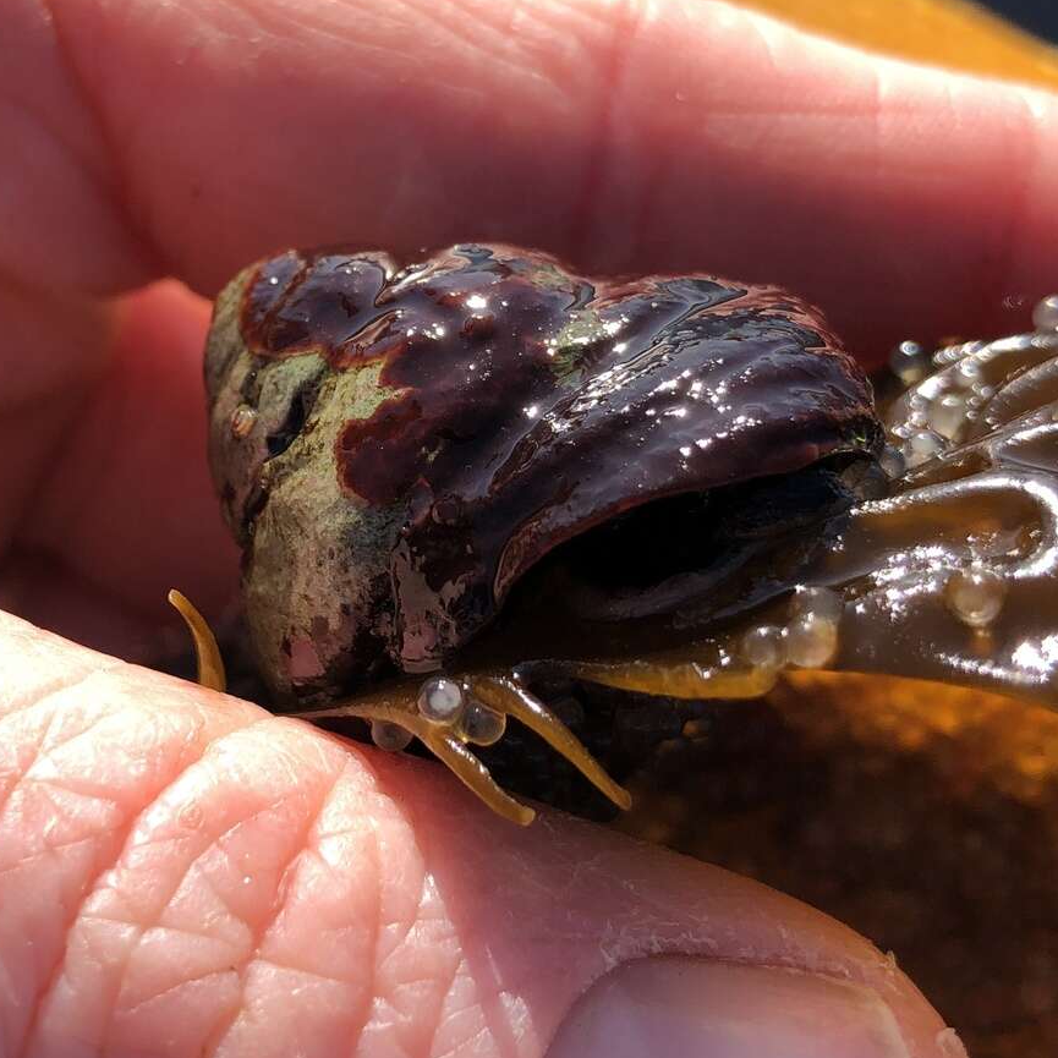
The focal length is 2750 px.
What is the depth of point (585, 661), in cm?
10.6
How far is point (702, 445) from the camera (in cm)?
10.2
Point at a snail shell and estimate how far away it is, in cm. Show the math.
Location: (511, 454)
Edges: (215, 478), (877, 428)
Span in pixels = √((877 − 215)² + (478 − 428)²) = 664 px
True span ≈ 2.6 cm
Distance = focal length × true span ÷ span in pixels = 2750 × 2.6 ÷ 664 = 10.8 cm
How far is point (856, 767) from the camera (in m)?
0.116
